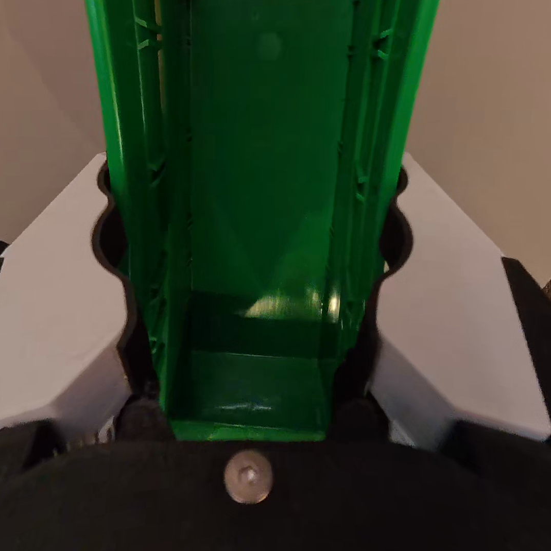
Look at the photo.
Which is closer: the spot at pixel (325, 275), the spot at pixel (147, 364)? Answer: the spot at pixel (147, 364)
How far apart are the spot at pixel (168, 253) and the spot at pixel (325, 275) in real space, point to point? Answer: 8.9 centimeters
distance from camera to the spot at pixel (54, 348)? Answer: 7.0 centimeters
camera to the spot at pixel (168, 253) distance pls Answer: 17.2 centimeters
